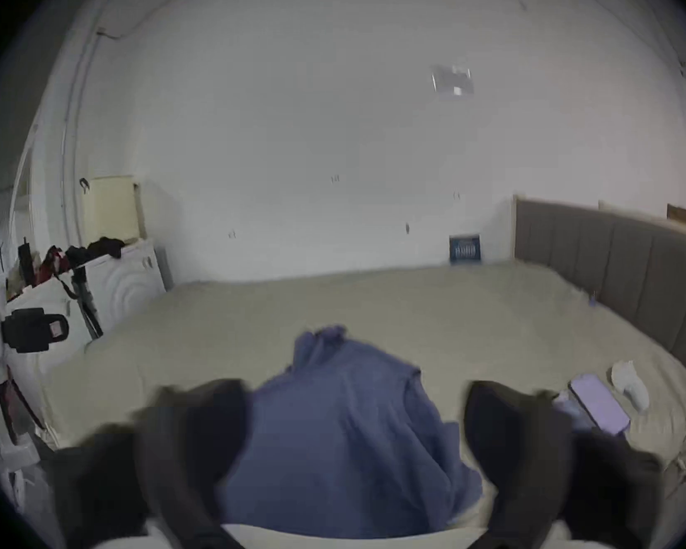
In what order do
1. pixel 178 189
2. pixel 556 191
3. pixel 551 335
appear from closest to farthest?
pixel 551 335 → pixel 556 191 → pixel 178 189

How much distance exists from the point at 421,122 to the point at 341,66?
0.519 meters

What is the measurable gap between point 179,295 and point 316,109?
1.221 metres

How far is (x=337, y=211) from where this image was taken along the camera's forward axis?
115.9cm

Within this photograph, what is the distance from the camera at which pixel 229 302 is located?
94.9cm

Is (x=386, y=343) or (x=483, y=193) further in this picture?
(x=483, y=193)

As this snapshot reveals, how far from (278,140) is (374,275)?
2.786ft

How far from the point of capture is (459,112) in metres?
0.914

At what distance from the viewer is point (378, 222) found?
3.779 ft

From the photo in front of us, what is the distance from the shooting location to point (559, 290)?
0.555m

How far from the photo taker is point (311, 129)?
104.1 centimetres

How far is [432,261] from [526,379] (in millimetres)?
889

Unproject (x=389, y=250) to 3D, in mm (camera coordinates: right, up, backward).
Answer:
(237, 123, -1187)

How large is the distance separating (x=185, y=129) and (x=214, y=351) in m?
1.382

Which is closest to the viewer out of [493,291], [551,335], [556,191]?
[551,335]

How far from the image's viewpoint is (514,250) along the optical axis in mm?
1013

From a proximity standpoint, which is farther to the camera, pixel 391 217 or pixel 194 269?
pixel 194 269

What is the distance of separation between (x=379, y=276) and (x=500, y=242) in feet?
2.357

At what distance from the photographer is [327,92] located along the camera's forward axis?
0.967 meters

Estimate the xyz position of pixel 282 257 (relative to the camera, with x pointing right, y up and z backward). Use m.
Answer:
(-0.335, 0.092, -1.268)

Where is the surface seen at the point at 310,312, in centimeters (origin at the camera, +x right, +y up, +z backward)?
(-10.9, -12.6, -77.7)

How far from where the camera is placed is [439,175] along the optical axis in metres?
1.041

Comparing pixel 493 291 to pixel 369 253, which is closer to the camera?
pixel 493 291
